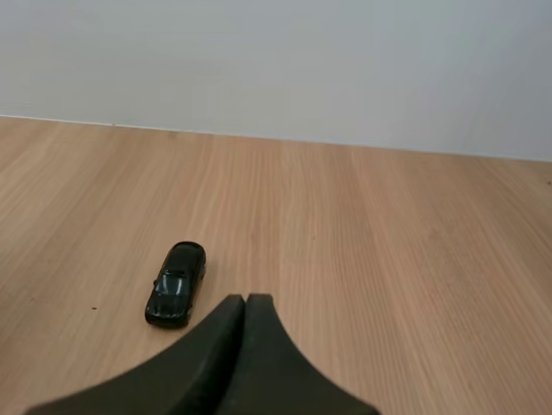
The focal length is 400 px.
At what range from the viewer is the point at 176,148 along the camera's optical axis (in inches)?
17.44

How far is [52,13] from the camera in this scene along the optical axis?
401 millimetres

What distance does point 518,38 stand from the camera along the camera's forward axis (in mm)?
405

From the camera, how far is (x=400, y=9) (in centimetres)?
39.1

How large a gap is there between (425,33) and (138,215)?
0.340 m

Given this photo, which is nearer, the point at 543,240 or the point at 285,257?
the point at 285,257

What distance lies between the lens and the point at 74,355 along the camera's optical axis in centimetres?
23.7

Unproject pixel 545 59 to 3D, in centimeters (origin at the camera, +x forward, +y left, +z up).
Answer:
(41.8, -29.7, 16.3)

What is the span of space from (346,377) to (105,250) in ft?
0.658

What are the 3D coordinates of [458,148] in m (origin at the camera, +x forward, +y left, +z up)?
(0.486, -0.231, 0.075)

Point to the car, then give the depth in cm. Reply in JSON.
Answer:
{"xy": [175, 281], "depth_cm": 26.3}

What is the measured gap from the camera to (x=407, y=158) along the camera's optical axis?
47.0 cm

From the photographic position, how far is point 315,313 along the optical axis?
27.5 centimetres

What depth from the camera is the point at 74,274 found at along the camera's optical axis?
28.7 centimetres

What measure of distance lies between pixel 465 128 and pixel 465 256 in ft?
0.672

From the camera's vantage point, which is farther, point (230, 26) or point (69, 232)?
point (230, 26)

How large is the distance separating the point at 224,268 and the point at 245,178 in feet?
0.420

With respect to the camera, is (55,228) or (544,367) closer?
(544,367)
